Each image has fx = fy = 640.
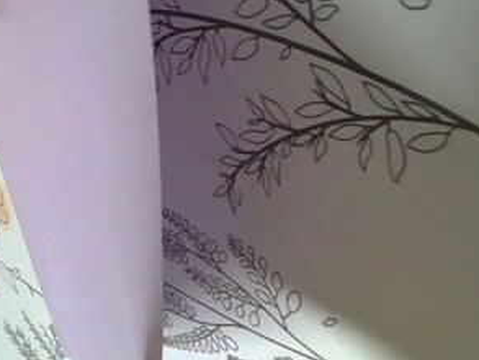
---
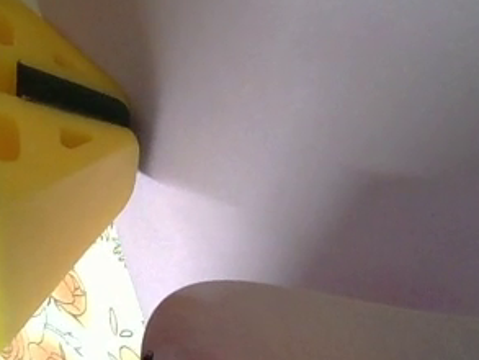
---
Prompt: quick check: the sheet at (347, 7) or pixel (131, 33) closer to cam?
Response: sheet at (347, 7)

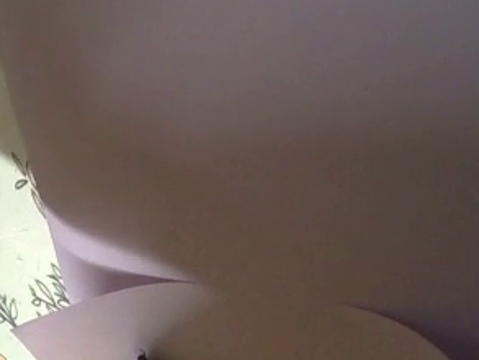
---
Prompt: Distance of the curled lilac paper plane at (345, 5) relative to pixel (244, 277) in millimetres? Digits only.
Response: 34

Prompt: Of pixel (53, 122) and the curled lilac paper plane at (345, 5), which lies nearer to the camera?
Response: curled lilac paper plane at (345, 5)

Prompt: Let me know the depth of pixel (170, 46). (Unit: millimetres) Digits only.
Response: 71

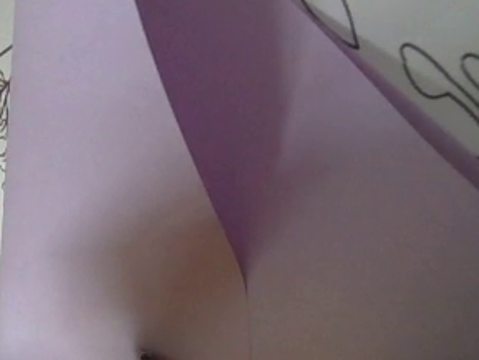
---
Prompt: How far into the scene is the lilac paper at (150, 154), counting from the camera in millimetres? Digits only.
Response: 81

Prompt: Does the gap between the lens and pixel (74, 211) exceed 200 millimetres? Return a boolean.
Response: false

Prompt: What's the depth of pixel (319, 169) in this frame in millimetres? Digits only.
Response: 68

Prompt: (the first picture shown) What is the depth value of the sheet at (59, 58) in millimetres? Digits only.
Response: 124

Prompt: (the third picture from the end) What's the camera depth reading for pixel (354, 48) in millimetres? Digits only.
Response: 80

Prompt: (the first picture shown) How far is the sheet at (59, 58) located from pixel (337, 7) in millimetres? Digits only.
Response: 64

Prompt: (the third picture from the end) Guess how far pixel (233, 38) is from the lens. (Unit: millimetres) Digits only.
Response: 91

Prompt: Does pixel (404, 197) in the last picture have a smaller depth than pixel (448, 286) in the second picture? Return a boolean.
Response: true

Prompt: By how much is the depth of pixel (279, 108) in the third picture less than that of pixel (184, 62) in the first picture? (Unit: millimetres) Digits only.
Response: 38

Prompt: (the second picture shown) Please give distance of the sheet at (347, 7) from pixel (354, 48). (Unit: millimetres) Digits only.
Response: 5

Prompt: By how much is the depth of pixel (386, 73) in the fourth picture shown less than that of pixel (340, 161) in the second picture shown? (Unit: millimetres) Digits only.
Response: 25

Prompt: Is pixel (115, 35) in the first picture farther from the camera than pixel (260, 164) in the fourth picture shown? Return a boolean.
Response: true

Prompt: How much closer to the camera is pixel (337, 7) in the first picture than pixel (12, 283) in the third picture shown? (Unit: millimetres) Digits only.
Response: 30

